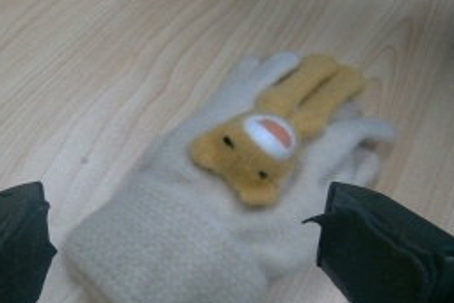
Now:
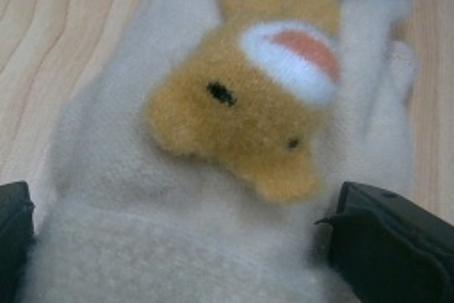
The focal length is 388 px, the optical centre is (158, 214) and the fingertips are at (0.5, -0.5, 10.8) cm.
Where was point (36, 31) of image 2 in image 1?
[147, 85]
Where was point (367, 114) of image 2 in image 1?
[328, 176]
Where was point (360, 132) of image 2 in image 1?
[320, 183]
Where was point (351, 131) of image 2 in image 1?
[312, 180]
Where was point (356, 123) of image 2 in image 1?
[318, 177]
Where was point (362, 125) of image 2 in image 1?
[322, 179]
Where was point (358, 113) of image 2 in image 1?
[321, 172]
